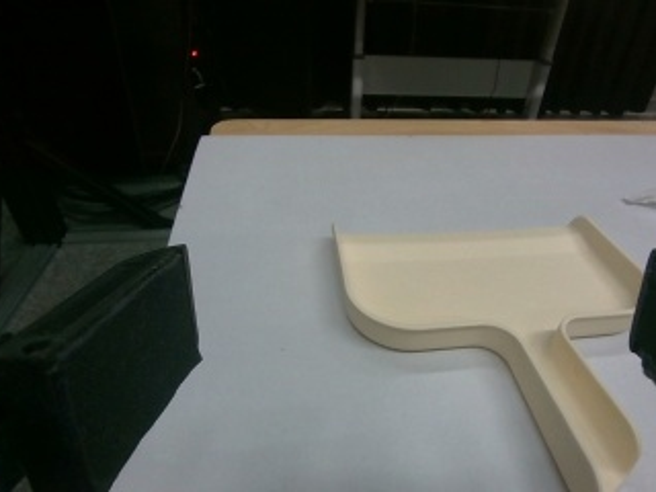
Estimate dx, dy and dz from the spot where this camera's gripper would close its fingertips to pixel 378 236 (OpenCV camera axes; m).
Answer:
(0.013, -0.014, 0.178)

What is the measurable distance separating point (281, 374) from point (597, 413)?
14.0 centimetres

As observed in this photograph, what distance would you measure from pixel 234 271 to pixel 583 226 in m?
0.230

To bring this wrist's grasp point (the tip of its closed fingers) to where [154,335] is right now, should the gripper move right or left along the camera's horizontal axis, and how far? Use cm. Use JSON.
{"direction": "left", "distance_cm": 5.0}

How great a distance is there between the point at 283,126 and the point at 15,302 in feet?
3.212

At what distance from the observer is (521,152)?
41.7cm

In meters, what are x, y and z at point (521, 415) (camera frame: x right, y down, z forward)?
(0.085, 0.075, 0.188)

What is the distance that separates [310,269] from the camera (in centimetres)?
27.1

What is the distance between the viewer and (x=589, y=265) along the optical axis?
0.268 m

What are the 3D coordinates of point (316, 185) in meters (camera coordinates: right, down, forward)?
(-0.008, -0.048, 0.357)

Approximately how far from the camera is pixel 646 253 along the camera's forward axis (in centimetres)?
28.4

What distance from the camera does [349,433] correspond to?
183 millimetres

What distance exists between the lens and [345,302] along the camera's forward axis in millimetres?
233

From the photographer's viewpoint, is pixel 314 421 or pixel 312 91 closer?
pixel 314 421

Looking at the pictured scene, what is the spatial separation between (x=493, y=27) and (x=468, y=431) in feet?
5.839

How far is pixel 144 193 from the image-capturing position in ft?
4.740

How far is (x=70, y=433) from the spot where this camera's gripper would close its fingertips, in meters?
0.076

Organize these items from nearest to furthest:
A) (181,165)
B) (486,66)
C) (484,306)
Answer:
(484,306) < (181,165) < (486,66)

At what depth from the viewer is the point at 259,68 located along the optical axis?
178.8cm

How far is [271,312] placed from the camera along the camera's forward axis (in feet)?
0.792

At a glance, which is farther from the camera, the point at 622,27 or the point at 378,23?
the point at 622,27

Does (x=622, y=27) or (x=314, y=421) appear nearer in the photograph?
(x=314, y=421)

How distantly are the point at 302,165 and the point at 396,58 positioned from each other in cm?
145.3

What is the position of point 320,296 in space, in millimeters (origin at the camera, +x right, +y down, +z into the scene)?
(-3, 28, 252)

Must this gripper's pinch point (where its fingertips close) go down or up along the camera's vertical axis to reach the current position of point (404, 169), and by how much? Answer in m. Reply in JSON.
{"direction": "up", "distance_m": 0.074}

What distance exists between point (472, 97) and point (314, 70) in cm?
64.9

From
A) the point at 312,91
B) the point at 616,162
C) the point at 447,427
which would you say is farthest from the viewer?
the point at 312,91
